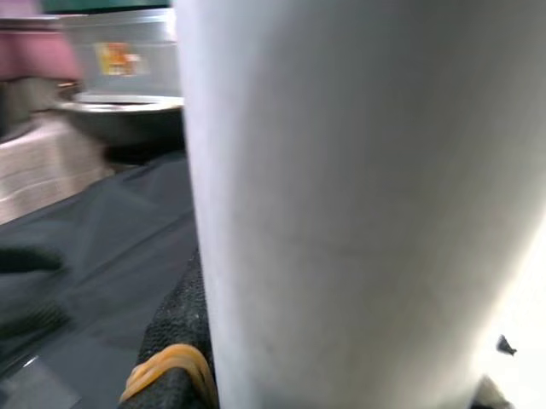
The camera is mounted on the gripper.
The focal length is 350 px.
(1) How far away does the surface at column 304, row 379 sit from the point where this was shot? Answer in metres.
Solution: ~0.062 metres
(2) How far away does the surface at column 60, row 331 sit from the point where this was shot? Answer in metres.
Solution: ~0.241 metres
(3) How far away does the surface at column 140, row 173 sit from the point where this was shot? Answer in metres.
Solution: ~0.453 metres
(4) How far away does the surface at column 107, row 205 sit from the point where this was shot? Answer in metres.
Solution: ~0.386 metres
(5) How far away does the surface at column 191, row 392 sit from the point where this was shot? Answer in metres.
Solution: ~0.060 metres
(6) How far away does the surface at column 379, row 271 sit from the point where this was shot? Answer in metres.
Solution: ~0.050 metres
